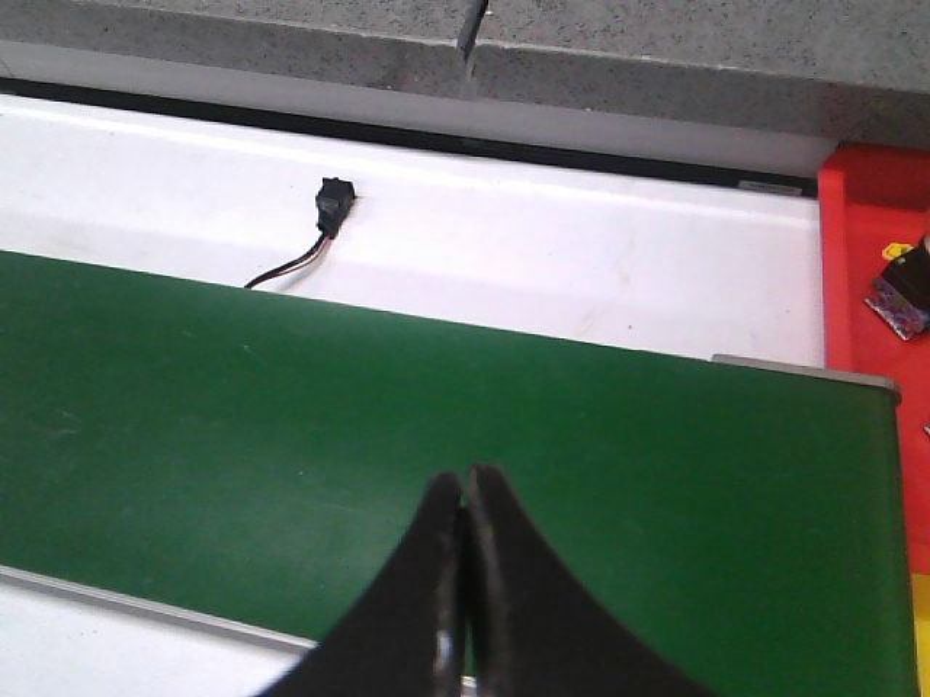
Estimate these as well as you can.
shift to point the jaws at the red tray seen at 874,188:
242 millimeters to the right, then 0 millimeters up.
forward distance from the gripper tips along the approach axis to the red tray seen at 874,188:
339 millimeters.
